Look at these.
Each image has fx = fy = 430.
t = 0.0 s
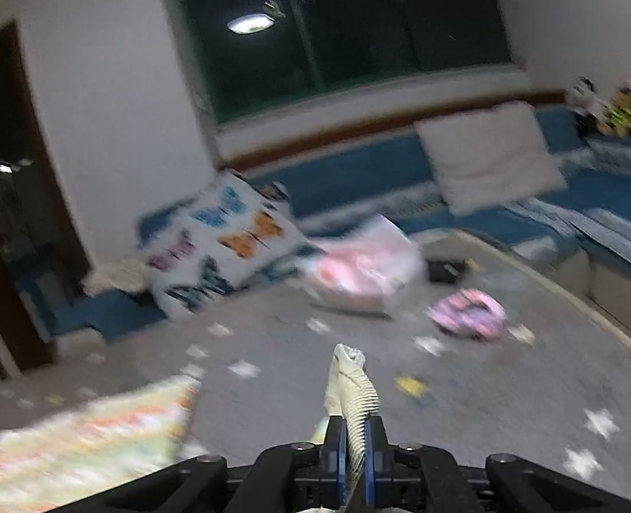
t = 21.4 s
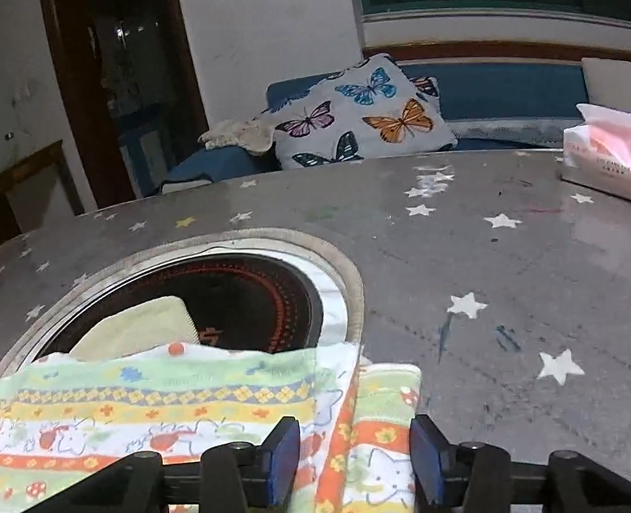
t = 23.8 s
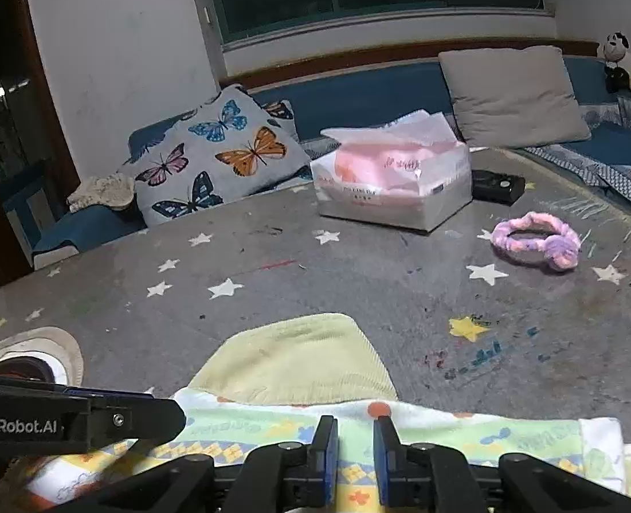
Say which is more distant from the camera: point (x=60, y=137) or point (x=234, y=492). Point (x=60, y=137)
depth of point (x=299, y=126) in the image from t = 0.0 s 243 cm
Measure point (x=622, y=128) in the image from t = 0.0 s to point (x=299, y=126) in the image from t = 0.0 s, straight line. 175 cm
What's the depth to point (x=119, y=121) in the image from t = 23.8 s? 180 cm
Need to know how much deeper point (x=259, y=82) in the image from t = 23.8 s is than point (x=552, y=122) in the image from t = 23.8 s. 46 cm
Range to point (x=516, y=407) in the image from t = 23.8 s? 17 cm
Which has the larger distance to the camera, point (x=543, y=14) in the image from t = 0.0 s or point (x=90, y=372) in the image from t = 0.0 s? Point (x=543, y=14) in the image from t = 0.0 s
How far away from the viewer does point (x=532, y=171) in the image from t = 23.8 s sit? 42 cm
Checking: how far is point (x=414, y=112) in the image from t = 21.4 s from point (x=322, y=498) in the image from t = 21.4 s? 152 cm
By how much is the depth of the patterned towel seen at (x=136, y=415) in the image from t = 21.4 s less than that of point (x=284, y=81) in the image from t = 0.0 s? 237 cm
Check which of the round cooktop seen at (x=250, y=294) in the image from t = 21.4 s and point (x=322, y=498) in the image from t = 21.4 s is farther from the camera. The round cooktop seen at (x=250, y=294) in the image from t = 21.4 s
